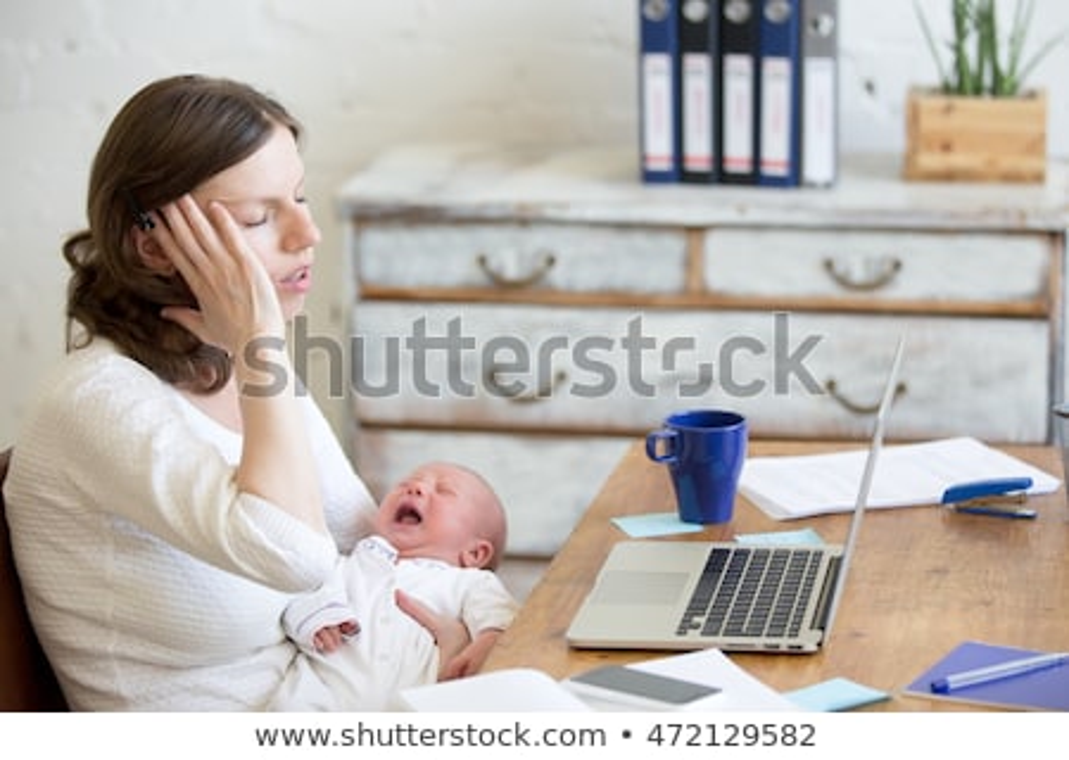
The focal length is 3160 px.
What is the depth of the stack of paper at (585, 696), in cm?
312.8
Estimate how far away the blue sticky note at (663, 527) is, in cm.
360.9
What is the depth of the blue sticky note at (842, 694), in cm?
314.8
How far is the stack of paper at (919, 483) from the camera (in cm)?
374.5
